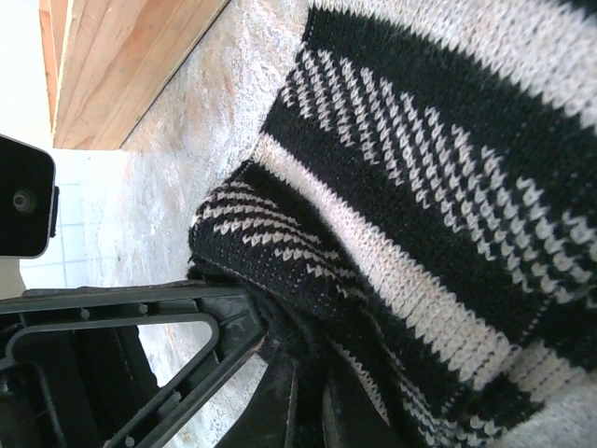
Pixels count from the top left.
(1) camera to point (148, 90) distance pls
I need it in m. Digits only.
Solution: 0.207
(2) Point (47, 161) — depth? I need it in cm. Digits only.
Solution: 14.6
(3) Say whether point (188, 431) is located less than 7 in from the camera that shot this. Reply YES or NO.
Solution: NO
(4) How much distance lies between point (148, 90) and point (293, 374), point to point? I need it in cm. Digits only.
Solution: 19.2
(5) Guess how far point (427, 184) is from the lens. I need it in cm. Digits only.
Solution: 7.1
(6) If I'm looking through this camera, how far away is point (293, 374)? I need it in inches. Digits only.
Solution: 2.9
